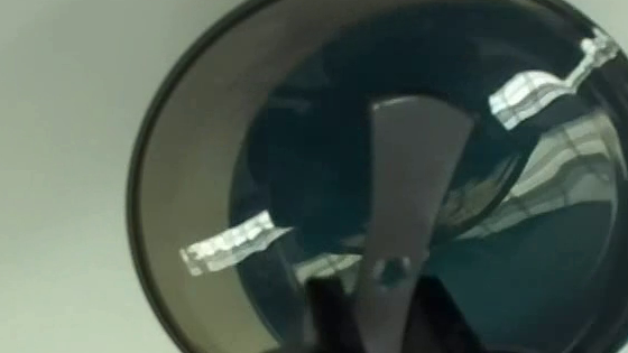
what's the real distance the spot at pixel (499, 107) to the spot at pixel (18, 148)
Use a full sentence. The direct distance between the spot at pixel (499, 107) and the spot at pixel (18, 148) works out to 141 mm.
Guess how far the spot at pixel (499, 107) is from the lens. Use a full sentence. The picture puts the spot at pixel (499, 107) at a depth of 198 mm.
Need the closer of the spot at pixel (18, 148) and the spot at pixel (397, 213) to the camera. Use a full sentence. In the comparison between the spot at pixel (18, 148) and the spot at pixel (397, 213), the closer to the camera is the spot at pixel (397, 213).
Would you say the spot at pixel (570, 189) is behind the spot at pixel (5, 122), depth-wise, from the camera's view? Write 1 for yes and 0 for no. 0
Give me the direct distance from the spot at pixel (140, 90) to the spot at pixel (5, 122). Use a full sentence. The distance of the spot at pixel (140, 90) from the spot at pixel (5, 122) is about 44 mm.
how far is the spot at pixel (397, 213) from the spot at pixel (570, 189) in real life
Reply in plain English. Straight-line distance, the spot at pixel (570, 189) to the spot at pixel (397, 213): 59 mm.
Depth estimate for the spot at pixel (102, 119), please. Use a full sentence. The distance from the camera to the spot at pixel (102, 119) is 240 mm.
